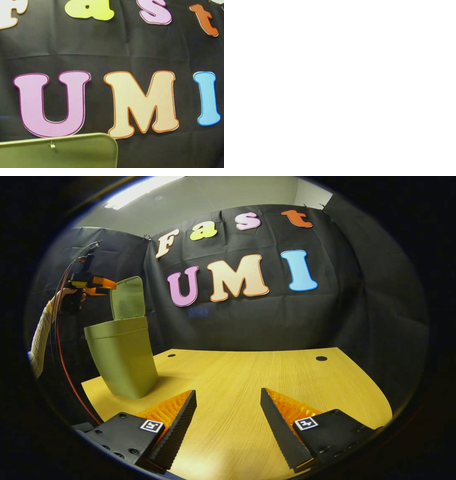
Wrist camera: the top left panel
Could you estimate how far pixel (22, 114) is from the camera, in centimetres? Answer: approximately 57.4 centimetres
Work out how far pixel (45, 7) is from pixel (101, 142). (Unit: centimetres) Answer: approximately 71.9 centimetres
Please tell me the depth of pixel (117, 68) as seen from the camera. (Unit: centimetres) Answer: approximately 68.6 centimetres
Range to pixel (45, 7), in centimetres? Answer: approximately 66.2 centimetres
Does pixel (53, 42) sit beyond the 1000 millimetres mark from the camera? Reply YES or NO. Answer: NO
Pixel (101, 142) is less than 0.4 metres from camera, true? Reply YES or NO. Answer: YES
